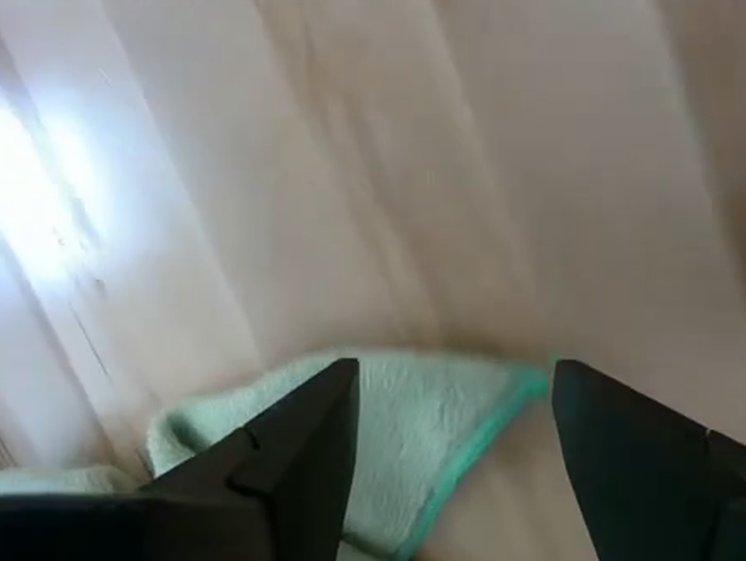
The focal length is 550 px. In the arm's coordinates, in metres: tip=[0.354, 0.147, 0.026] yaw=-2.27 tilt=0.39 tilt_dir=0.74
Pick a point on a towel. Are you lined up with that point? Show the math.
Towel: pixel (440, 399)
Where the gripper would land: (509, 327)
Offset right in the image ≈ -0.015 m
Offset up in the image ≈ -0.021 m
Image right, in the arm's axes = (cos(yaw), sin(yaw)) = (cos(-2.27), sin(-2.27)) = (-0.644, -0.765)
Image up, in the arm's axes = (-sin(yaw), cos(yaw)) = (0.765, -0.644)
Move = offset right × image right + offset up × image up = -0.015 × (-0.644, -0.765) + (-0.021) × (0.765, -0.644) = (-0.006, 0.025) m
New position = tip + move = (0.354, 0.147) + (-0.006, 0.025) = (0.348, 0.172) m
Distance to move = √((-0.006)² + 0.025²) = 0.026 m
Lined up (within 0.02 m)? 0.026 ≥ 0.02, so no
